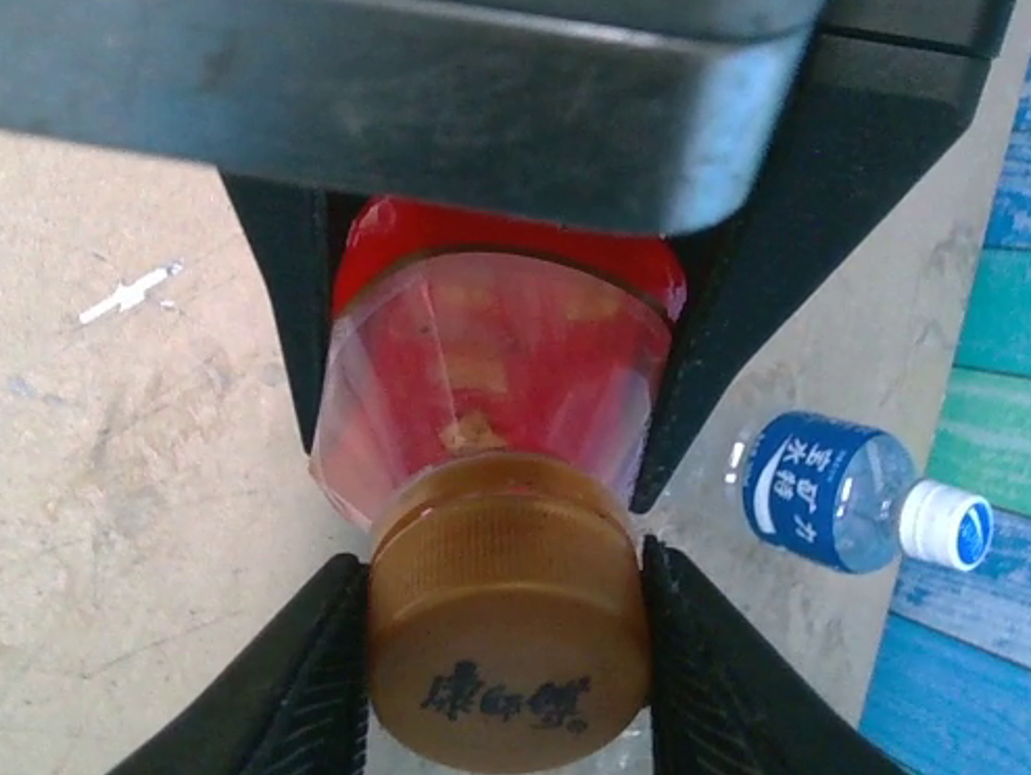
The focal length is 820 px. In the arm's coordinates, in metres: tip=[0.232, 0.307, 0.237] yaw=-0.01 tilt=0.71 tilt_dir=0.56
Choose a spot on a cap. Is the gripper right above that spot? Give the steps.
Cap: at (508, 633)
Where the gripper would land: (505, 593)
Gap right in the picture ≈ -0.009 m
Gap up in the picture ≈ 0.004 m
Picture right, in the arm's axes = (cos(yaw), sin(yaw)) = (cos(-0.01), sin(-0.01)) = (1.000, -0.010)
Picture up, in the arm's axes = (-sin(yaw), cos(yaw)) = (0.010, 1.000)
Move = gap right * picture right + gap up * picture up = -0.009 * (1.000, -0.010) + 0.004 * (0.010, 1.000) = (-0.009, 0.004) m
Target = tip + move = (0.232, 0.307) + (-0.009, 0.004) = (0.223, 0.311) m
Length of the move = sqrt((-0.009)^2 + 0.004^2) = 0.010 m
Lined up (within 0.02 m)? 0.010 < 0.02, so yes
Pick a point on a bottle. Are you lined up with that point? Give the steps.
Bottle: at (833, 491)
Where the gripper would land: (505, 593)
Gap right in the picture ≈ 0.243 m
Gap up in the picture ≈ -0.071 m (as if seen from straight overhead; perspective puts the point's pixel above the landing spot)
Picture right, in the arm's axes = (cos(yaw), sin(yaw)) = (cos(-0.01), sin(-0.01)) = (1.000, -0.010)
Picture up, in the arm's axes = (-sin(yaw), cos(yaw)) = (0.010, 1.000)
Move = gap right * picture right + gap up * picture up = 0.243 * (1.000, -0.010) + (-0.071) * (0.010, 1.000) = (0.242, -0.073) m
Target = tip + move = (0.232, 0.307) + (0.242, -0.073) = (0.474, 0.234) m
Length of the move = sqrt(0.242^2 + (-0.073)^2) = 0.253 m
Lined up (within 0.02 m)? 0.253 >= 0.02, so no
